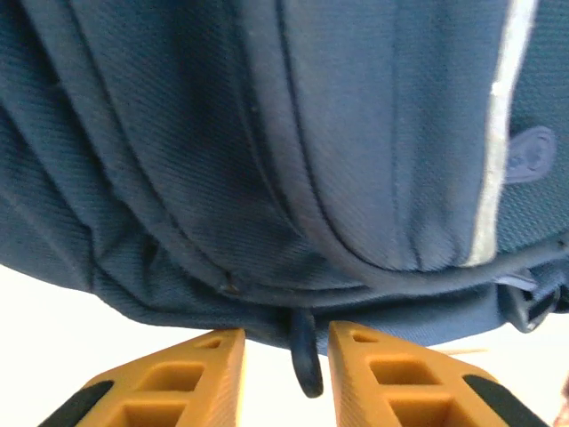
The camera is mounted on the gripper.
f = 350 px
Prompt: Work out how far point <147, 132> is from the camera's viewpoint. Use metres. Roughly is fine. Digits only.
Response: 0.07

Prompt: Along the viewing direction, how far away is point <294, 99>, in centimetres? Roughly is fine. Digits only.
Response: 6

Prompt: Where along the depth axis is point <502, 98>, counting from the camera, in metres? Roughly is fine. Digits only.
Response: 0.07

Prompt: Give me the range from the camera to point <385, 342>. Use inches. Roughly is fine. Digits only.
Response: 3

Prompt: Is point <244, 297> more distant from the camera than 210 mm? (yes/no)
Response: no

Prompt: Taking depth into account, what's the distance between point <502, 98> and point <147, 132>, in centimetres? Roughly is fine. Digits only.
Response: 7

